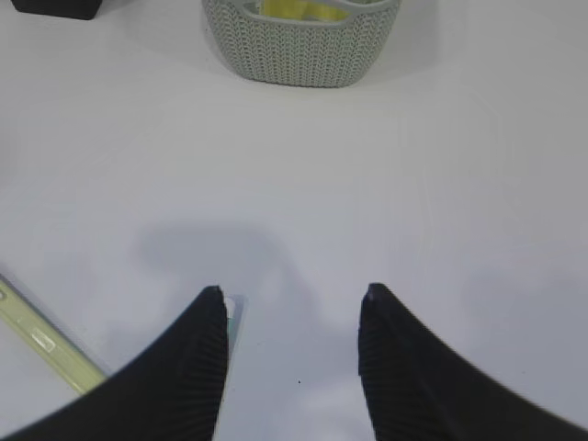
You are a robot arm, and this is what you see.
(1) how much left or right till im lined up with the basket at pixel (292, 52)
In cm, please.
Solution: Right: 0.6 cm
(2) Estimate how much forward motion is left before the fingertips draw even with the basket at pixel (292, 52). In cm, please.
Solution: 25.4 cm
(3) wrist camera vertical offset from the tool axis to the basket at pixel (292, 52)
In cm, please.
Solution: Up: 3.6 cm
